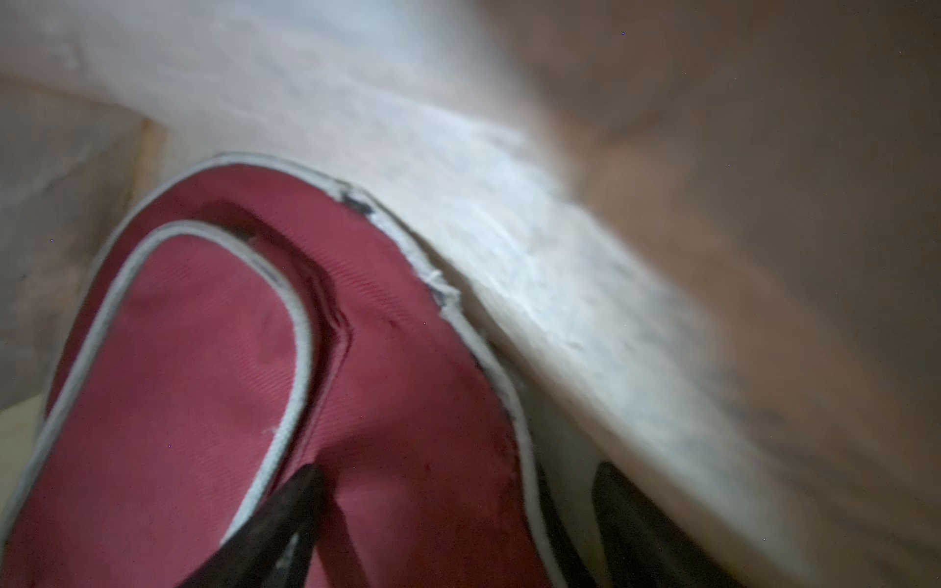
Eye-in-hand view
* **tool-frame planar gripper move to the maroon paddle case seen at (x=204, y=381) (cm):** 7.9 left, then 1.9 up
* **the maroon paddle case seen at (x=204, y=381) forward offset from fingertips along the gripper's pointing direction (cm):** 1.7
